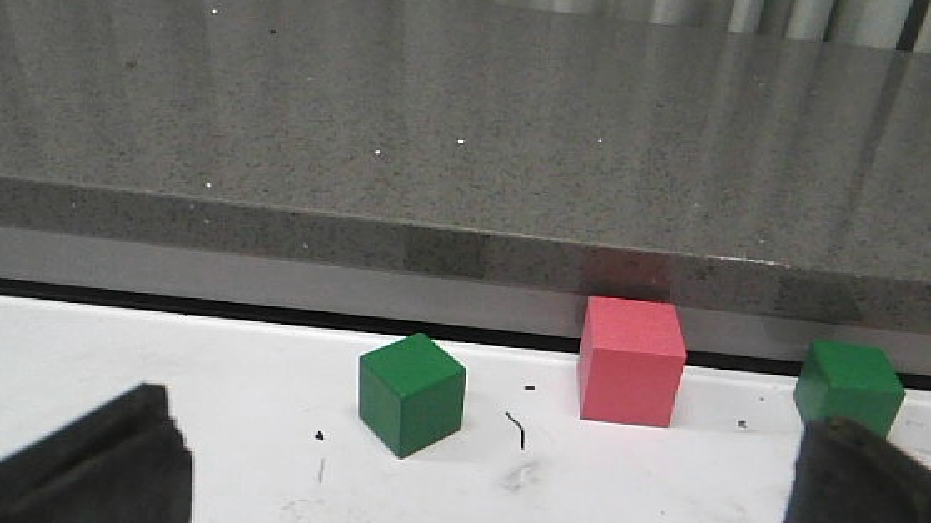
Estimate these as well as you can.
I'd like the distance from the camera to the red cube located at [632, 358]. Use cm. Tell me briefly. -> The red cube located at [632, 358] has a depth from the camera of 51.1 cm.
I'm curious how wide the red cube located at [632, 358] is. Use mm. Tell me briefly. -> Measured across, the red cube located at [632, 358] comes to 64 mm.
